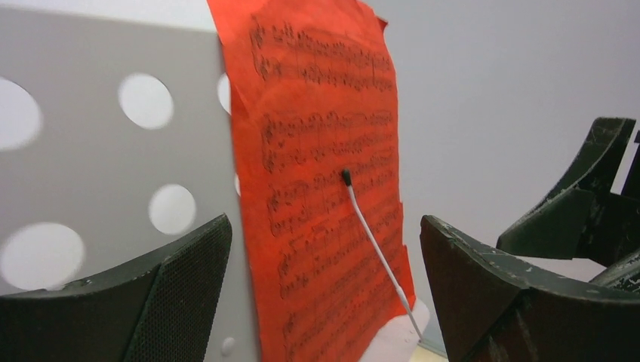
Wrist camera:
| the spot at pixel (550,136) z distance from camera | 0.554 m. |
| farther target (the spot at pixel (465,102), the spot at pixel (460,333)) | The spot at pixel (465,102). |
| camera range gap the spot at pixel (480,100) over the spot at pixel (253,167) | 0.444 m. |
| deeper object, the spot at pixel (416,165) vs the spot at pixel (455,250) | The spot at pixel (416,165). |
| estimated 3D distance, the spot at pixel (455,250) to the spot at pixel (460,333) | 0.027 m. |
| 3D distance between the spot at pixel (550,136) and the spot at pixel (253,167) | 0.578 m. |
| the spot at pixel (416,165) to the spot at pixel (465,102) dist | 0.169 m. |
